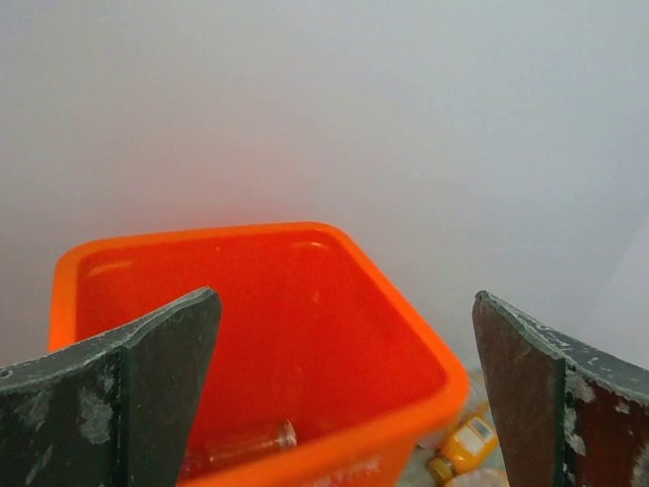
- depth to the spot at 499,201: 677 mm.
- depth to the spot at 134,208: 523 mm.
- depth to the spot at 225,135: 510 mm.
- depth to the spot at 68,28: 423 mm.
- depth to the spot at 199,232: 502 mm.
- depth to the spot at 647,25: 586 mm.
